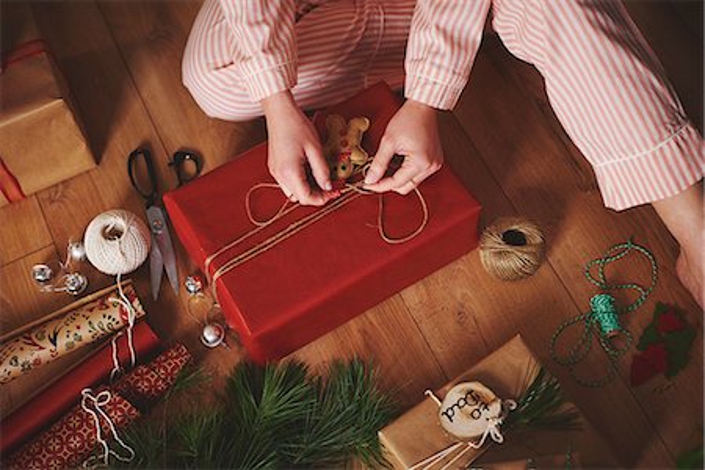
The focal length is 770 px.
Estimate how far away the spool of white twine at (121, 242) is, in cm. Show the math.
Edges: (82, 243), (151, 243)
Real size across the line of sight ≈ 10.2 cm
Size in pixels = 151 − 82 = 69 px
Distance = focal length × real size ÷ size in pixels = 770 × 10.2 ÷ 69 = 113.8 cm
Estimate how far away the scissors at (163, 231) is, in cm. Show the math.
Edges: (171, 157), (155, 299)
Real size across the line of sight ≈ 23.0 cm
Size in pixels = √((171 − 155)² + (299 − 157)²) = 143 px
Distance = focal length × real size ÷ size in pixels = 770 × 23.0 ÷ 143 = 123.8 cm
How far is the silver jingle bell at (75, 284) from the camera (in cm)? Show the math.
Edges: (76, 272), (76, 296)
Real size across the line of sight ≈ 3.6 cm
Size in pixels = 296 − 272 = 24 px
Distance = focal length × real size ÷ size in pixels = 770 × 3.6 ÷ 24 = 115.5 cm
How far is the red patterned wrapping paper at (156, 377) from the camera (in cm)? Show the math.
Edges: (122, 397), (190, 352)
Real size across the line of sight ≈ 11.7 cm
Size in pixels = √((190 − 122)² + (397 − 352)²) = 82 px
Distance = focal length × real size ÷ size in pixels = 770 × 11.7 ÷ 82 = 109.9 cm
